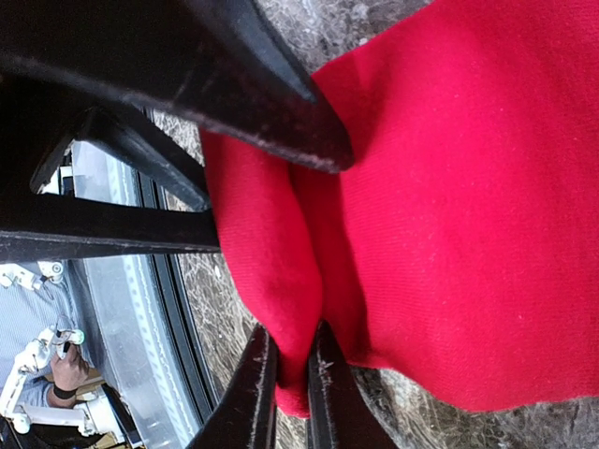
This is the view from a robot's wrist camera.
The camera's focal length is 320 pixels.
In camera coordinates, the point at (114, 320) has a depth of 361 mm.
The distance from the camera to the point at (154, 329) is 215 mm.
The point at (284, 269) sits 72 mm from the camera.
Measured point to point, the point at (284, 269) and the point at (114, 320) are 383 mm apart.
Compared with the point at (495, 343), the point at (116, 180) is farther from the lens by 190 mm.
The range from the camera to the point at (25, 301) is 673 mm.
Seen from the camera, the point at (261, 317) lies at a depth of 74 mm.
